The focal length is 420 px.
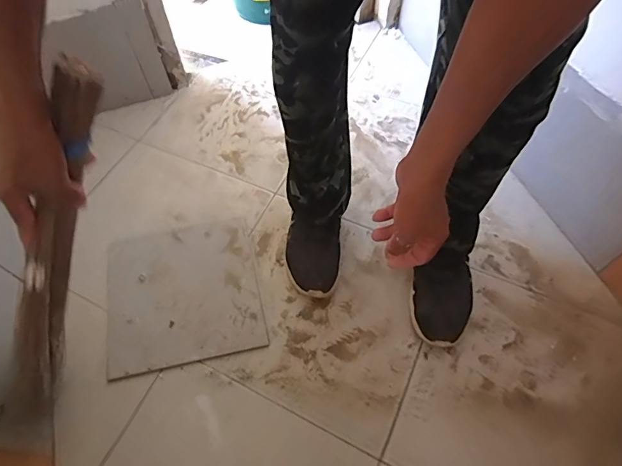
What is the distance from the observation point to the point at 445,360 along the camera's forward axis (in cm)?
81.4

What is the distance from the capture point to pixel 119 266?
91.0 cm

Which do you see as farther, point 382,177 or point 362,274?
point 382,177

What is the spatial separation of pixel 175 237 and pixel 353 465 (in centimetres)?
59.6

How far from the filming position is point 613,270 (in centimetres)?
87.2

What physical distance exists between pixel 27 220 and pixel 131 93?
2.753 feet

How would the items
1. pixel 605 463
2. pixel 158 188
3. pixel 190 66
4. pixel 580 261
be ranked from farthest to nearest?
pixel 190 66 → pixel 158 188 → pixel 580 261 → pixel 605 463

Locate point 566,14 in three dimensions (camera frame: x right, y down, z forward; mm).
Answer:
(230, -197, 397)

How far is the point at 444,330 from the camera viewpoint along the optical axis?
79.1cm

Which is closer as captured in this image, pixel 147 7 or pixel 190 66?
pixel 147 7

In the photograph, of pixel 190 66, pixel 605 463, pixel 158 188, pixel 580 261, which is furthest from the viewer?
pixel 190 66

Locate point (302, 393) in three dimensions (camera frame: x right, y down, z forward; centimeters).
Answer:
(-1.8, 29.8, 77.8)

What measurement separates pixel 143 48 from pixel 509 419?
119.1 cm

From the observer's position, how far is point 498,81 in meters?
0.429

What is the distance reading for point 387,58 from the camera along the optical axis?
4.425 ft

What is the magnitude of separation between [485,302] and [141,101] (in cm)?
105.1

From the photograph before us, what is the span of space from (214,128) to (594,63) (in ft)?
2.815

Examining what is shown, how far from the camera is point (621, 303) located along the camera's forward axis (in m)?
0.884

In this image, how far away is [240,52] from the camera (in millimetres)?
1776

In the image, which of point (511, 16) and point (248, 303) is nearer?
point (511, 16)

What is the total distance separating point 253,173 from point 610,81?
728mm

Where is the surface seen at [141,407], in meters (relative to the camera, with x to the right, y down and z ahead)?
(-0.320, 0.329, 0.765)

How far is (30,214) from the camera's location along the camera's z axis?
422 millimetres
